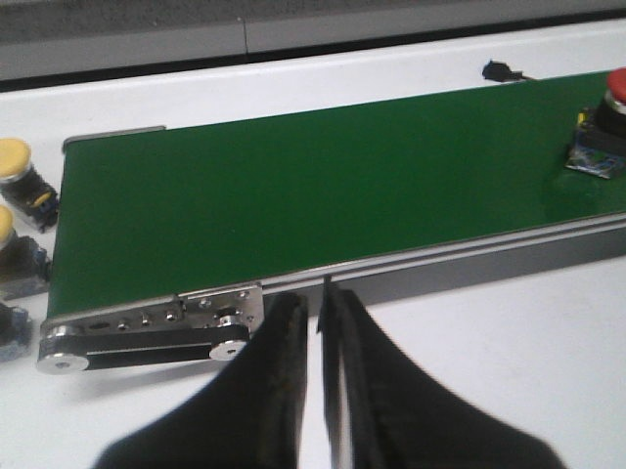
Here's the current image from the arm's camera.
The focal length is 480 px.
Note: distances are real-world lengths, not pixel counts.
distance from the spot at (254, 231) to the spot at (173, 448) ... 28 centimetres
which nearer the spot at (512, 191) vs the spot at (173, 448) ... the spot at (173, 448)
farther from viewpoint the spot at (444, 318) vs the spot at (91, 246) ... the spot at (444, 318)
